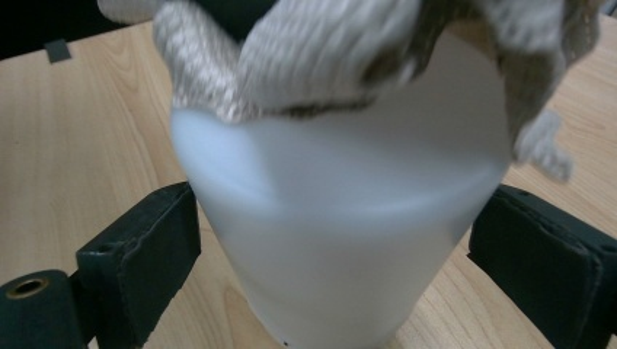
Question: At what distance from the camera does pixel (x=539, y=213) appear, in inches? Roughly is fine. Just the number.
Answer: 3

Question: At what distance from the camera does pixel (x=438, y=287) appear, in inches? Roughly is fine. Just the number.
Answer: 6

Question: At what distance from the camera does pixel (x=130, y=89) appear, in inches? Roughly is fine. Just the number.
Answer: 11

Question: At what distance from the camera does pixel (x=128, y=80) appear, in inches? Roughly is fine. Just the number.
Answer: 12

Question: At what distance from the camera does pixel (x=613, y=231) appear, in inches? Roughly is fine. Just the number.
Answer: 7

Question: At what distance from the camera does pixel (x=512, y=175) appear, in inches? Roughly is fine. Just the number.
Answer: 8

